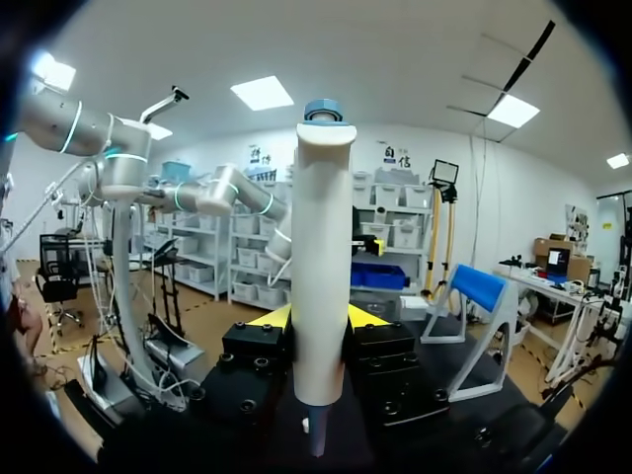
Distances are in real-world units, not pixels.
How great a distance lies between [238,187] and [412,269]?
238.0 cm

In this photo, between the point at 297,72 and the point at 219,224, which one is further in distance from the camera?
the point at 219,224

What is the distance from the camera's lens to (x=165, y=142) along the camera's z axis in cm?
321.3

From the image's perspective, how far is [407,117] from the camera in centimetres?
226.7

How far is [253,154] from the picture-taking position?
3.025m

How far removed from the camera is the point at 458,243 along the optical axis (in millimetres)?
2307

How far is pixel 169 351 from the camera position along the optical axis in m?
0.800

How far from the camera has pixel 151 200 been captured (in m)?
0.688

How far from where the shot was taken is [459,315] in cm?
223.7

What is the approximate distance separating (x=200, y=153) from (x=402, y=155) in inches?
138.16

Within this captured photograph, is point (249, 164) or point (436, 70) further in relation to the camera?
point (249, 164)

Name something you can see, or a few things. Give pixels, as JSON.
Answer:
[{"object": "pipette", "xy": [321, 295]}]

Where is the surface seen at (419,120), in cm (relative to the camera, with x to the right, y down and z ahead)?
(133.4, -147.9, 230.4)

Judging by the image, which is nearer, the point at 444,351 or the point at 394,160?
the point at 444,351

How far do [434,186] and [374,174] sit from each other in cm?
92.6

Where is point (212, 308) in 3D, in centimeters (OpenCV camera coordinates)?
(-134.9, 97.9, 224.2)

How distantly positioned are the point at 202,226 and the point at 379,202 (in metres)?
2.295

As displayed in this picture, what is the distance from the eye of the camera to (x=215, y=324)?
1868mm
